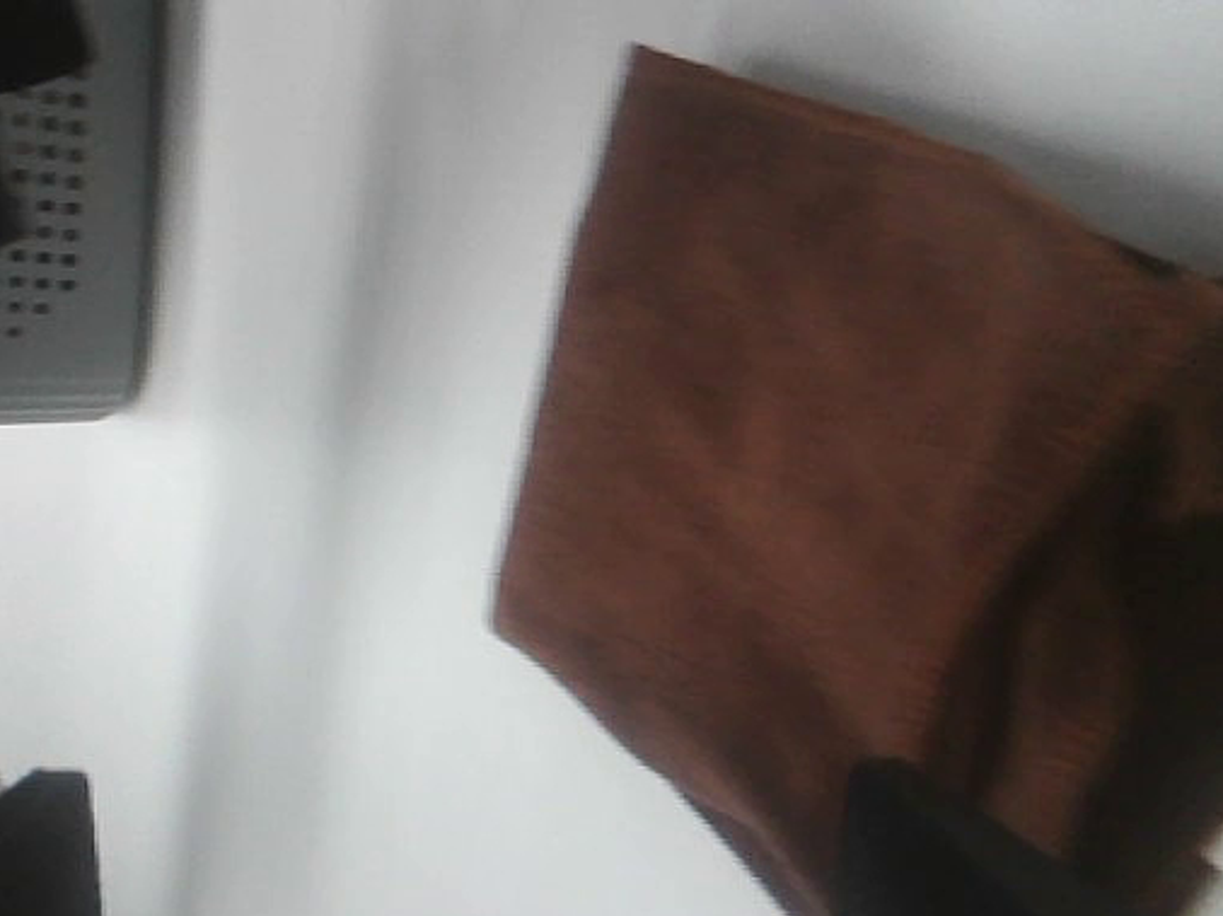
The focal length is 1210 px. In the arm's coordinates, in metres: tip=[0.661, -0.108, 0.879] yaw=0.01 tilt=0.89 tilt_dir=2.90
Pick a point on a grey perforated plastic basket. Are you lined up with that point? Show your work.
Grey perforated plastic basket: pixel (30, 332)
Going straight down, the gripper lands at: (1026, 650)
Offset right in the picture ≈ -0.362 m
Offset up in the picture ≈ 0.049 m
Picture right, in the arm's axes = (cos(yaw), sin(yaw)) = (cos(0.01), sin(0.01)) = (1.000, 0.010)
Picture up, in the arm's axes = (-sin(yaw), cos(yaw)) = (-0.010, 1.000)
Move = offset right × picture right + offset up × picture up = -0.362 × (1.000, 0.010) + 0.049 × (-0.010, 1.000) = (-0.362, 0.045) m
Goal = tip + move = (0.661, -0.108) + (-0.362, 0.045) = (0.299, -0.063) m
Length of the move = √((-0.362)² + 0.045²) = 0.365 m
Lined up (within 0.02 m)? 0.365 ≥ 0.02, so no
